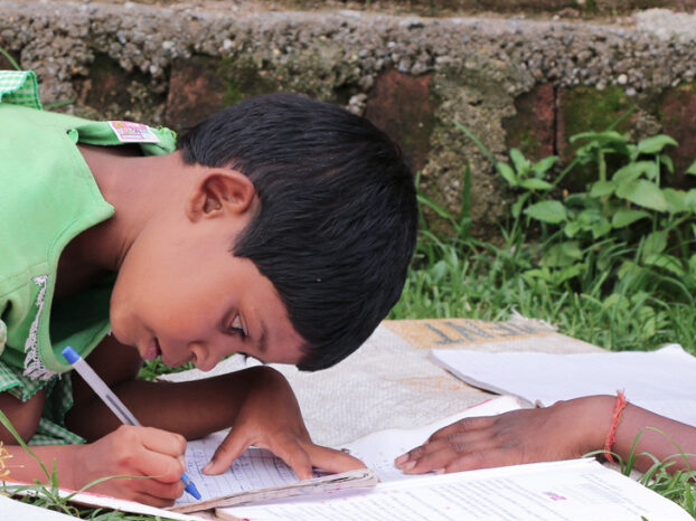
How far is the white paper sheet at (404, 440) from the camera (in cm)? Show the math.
Endpoints: (353, 455), (523, 406)
Real size ≈ 30.2 cm
Size in pixels = √((523 − 353)² + (455 − 406)²) = 177 px
Focal length ≈ 2710 px
Depth = focal length × real size ÷ size in pixels = 2710 × 30.2 ÷ 177 = 462.4 cm
